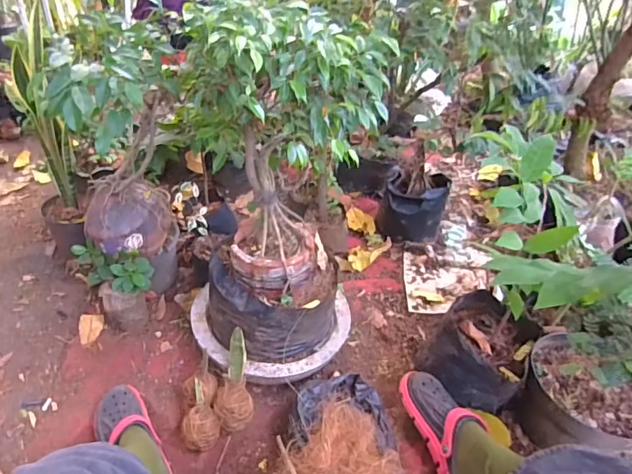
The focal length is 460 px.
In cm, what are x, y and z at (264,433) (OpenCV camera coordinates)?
(-11.1, 39.7, 92.4)

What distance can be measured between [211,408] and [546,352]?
2.153 ft

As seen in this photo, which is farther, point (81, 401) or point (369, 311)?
point (369, 311)

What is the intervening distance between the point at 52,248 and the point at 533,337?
130.0 centimetres

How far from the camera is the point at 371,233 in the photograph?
142.3 centimetres

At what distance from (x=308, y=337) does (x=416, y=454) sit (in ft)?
0.953

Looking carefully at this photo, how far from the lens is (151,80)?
947 millimetres

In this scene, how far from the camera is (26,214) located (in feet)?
4.833

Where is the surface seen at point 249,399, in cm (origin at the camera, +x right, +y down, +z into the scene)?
(-14.0, 32.6, 91.5)

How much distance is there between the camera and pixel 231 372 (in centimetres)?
92.3

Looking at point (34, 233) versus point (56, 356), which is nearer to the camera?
point (56, 356)

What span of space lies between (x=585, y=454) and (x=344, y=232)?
0.737m

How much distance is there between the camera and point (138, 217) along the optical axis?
1031mm

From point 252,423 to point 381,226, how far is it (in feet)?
2.387

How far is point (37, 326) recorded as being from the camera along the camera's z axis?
109.3 cm

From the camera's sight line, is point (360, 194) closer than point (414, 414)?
No

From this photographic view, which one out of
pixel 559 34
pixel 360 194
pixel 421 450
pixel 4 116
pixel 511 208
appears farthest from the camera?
pixel 559 34

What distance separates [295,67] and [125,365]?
30.59 inches

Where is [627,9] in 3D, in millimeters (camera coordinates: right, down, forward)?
(1082, -813, 1803)

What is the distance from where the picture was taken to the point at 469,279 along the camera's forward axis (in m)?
1.307

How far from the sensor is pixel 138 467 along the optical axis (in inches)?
26.82

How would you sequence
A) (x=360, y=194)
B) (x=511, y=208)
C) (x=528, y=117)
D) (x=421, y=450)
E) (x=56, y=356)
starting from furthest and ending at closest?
(x=360, y=194) > (x=528, y=117) > (x=56, y=356) > (x=421, y=450) > (x=511, y=208)

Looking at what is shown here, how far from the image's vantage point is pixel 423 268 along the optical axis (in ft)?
4.366
